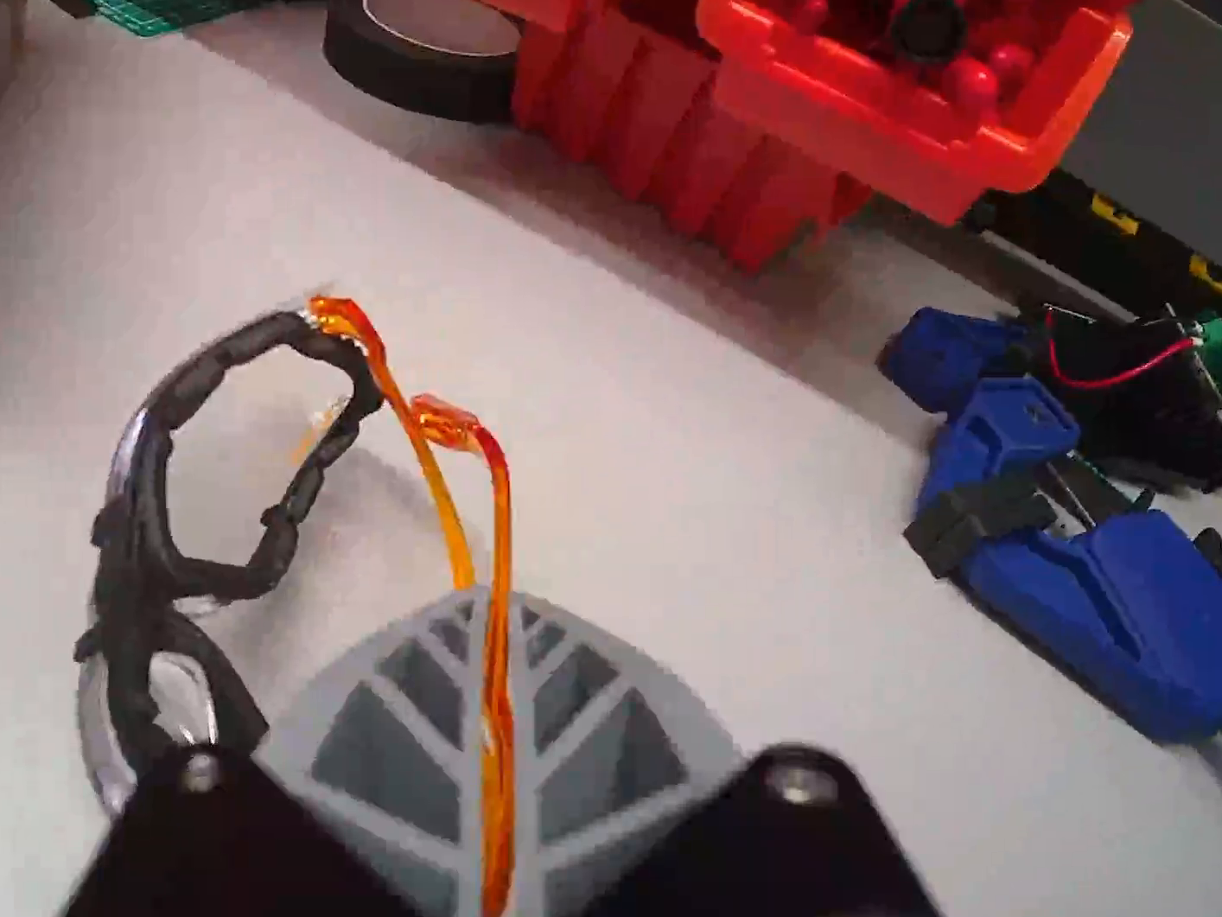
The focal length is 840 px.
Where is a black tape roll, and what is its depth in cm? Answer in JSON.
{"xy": [423, 47], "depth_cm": 37.2}
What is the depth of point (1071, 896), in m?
0.182
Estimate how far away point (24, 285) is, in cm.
24.1
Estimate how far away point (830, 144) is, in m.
0.240
